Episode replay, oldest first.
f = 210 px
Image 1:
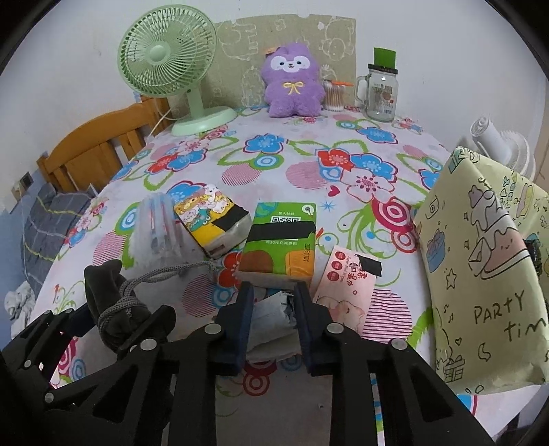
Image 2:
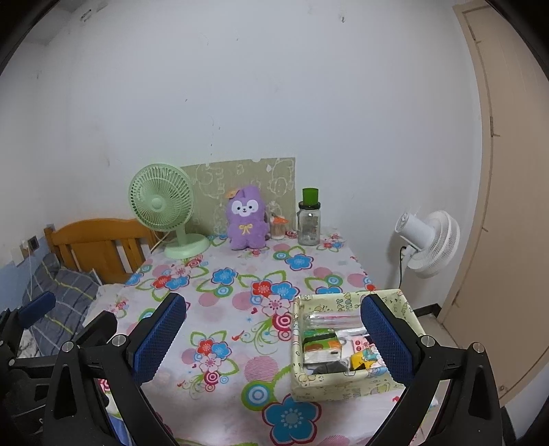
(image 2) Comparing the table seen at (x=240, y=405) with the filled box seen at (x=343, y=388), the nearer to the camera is the filled box.
